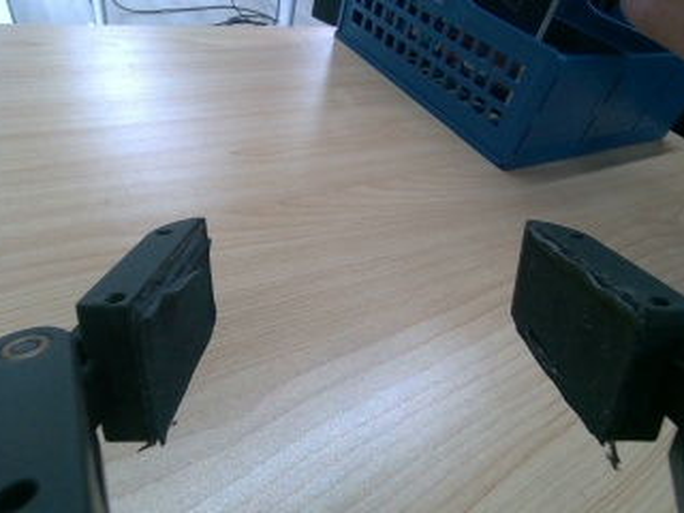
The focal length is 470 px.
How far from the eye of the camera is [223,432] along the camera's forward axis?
0.17m

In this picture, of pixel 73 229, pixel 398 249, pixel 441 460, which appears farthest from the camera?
pixel 398 249

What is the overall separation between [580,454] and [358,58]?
0.40m

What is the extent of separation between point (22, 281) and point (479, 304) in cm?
21.7

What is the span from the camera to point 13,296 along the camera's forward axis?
19.2 cm

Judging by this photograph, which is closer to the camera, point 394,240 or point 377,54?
point 394,240

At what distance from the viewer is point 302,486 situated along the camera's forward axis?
0.16 meters

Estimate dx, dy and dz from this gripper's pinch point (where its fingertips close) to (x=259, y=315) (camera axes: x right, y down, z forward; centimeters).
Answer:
(-4.6, 2.5, 10.0)

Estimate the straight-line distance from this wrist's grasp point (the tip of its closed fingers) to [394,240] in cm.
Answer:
16.0

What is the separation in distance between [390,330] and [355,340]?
0.062 ft

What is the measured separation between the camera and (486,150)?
0.36 m

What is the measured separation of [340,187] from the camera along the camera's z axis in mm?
296

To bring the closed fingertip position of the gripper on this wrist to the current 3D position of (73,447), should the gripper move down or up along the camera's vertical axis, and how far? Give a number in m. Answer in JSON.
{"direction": "down", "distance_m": 0.019}

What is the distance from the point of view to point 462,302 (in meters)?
0.24

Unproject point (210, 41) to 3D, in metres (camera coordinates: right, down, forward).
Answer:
(-0.118, -0.193, 0.414)

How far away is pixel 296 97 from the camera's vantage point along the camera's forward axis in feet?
1.22

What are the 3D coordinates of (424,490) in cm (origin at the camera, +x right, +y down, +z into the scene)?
(3.0, 8.6, 17.0)

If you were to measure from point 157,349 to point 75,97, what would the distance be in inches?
11.85

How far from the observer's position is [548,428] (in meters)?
0.20

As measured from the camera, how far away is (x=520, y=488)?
0.18m

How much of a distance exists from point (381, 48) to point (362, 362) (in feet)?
1.12

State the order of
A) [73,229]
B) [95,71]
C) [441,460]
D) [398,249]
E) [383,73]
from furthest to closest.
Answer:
[383,73]
[95,71]
[398,249]
[73,229]
[441,460]

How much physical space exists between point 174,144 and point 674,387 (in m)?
0.28

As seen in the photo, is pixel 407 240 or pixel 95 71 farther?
pixel 95 71

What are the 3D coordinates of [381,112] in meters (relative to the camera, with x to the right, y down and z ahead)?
(0.033, -0.119, 0.385)

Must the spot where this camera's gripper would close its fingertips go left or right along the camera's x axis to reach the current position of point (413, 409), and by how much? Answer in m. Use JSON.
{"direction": "right", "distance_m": 0.022}

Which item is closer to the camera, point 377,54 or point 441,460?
point 441,460
